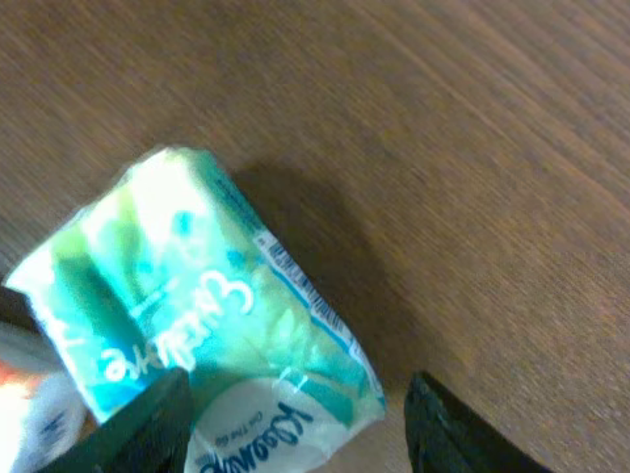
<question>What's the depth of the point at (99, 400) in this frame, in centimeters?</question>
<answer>approximately 8.6cm</answer>
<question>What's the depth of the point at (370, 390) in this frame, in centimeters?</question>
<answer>approximately 9.3cm</answer>
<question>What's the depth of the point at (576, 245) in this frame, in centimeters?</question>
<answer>approximately 11.9cm</answer>
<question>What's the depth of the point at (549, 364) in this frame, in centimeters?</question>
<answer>approximately 11.5cm</answer>
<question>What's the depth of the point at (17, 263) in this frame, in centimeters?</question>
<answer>approximately 11.7cm</answer>
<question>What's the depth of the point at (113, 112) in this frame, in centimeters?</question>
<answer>approximately 12.3cm</answer>
